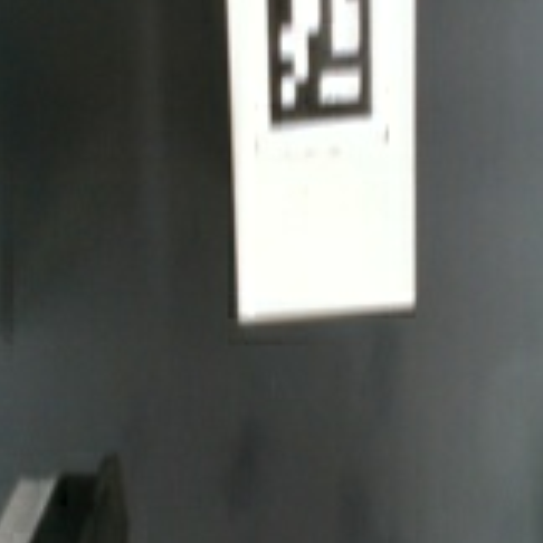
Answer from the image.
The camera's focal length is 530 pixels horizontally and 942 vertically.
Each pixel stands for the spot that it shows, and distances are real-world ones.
The Euclidean distance from pixel 11,75 to pixel 420,470 measures 12.0 centimeters.
The distance from the camera to pixel 367,470 is 14.4 centimeters.
Along the camera's viewing axis, pixel 45,253 is 14.1 centimeters out.
